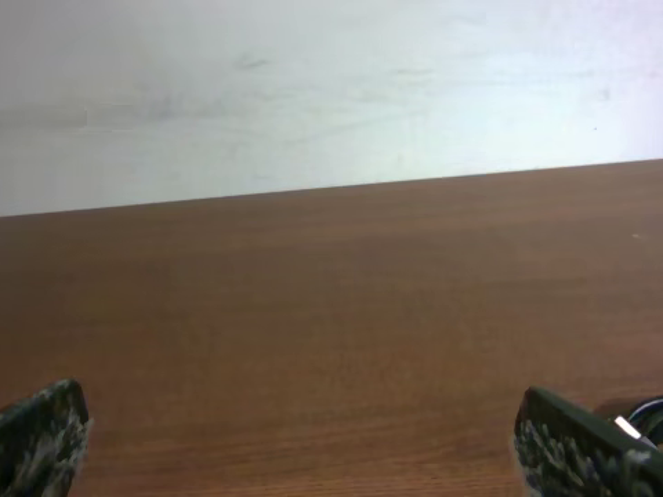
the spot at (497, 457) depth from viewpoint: 265 millimeters
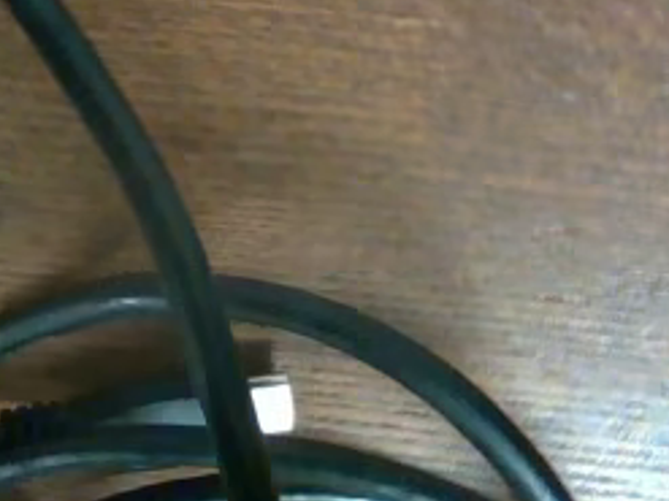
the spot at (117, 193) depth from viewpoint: 133 millimeters
